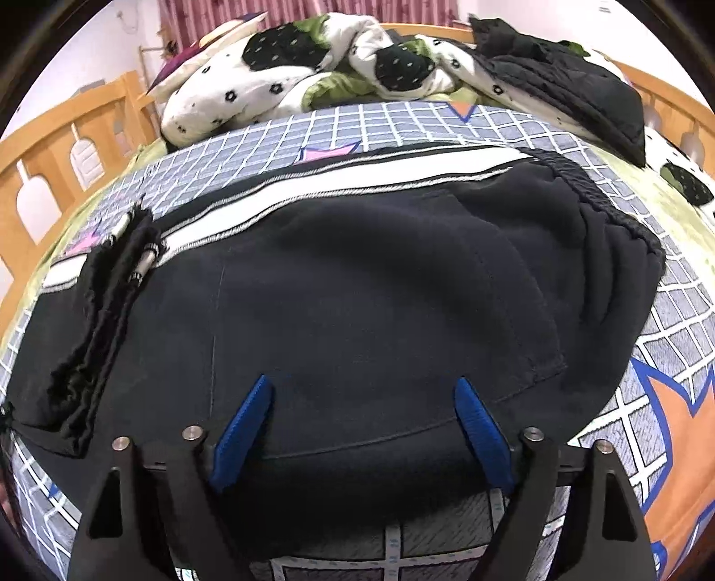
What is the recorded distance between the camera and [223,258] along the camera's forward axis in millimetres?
163

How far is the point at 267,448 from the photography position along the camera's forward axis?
9.8cm

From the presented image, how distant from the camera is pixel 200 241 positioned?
188 mm

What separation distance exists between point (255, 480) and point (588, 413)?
14.8cm

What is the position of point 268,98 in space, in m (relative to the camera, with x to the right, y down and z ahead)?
(-0.181, -0.396, 0.402)

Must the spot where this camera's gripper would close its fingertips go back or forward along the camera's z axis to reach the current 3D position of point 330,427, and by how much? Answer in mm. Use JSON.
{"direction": "back", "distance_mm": 26}

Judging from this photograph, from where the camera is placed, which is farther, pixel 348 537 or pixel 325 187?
pixel 325 187

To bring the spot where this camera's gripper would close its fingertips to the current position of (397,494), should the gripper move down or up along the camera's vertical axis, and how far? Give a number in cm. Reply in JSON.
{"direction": "down", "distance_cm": 3.5}

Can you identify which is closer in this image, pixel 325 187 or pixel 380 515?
pixel 380 515

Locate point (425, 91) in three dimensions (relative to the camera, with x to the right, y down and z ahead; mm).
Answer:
(135, -458, 453)

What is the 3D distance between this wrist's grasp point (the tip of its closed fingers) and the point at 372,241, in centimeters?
7.4

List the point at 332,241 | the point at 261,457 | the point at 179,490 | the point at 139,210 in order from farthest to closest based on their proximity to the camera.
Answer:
the point at 139,210
the point at 332,241
the point at 261,457
the point at 179,490

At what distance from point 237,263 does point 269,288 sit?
3.5 centimetres

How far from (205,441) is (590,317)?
169mm

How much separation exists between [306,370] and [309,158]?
272mm

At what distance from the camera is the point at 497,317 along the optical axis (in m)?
0.12

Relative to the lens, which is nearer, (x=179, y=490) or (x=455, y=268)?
(x=179, y=490)

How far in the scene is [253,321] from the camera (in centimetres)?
13.3

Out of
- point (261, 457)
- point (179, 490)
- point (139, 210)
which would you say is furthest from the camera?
point (139, 210)

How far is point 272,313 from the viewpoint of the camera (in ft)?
0.44

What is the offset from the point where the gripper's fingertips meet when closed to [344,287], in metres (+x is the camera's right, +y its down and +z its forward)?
(-0.010, -0.045, 0.007)

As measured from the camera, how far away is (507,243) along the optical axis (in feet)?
0.43

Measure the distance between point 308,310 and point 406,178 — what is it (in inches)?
4.74

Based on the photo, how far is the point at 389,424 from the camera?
0.337ft

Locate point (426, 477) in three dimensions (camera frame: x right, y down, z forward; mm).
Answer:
(24, 66, 88)

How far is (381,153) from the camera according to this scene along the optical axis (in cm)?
20.5

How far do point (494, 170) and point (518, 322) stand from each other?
120 mm
